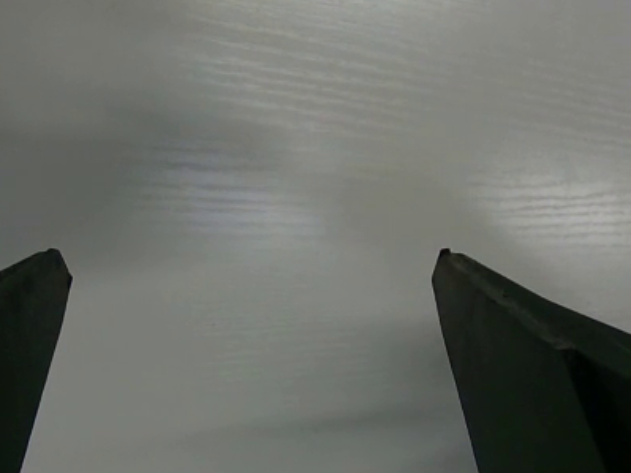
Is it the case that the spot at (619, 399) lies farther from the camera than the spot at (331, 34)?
no

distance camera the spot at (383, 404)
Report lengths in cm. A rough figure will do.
29

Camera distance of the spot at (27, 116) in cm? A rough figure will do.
17

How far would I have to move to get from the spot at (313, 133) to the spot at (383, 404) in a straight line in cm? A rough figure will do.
14

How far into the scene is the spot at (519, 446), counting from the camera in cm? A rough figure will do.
11

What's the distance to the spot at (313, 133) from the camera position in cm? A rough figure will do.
20

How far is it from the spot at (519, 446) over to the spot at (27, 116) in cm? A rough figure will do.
14

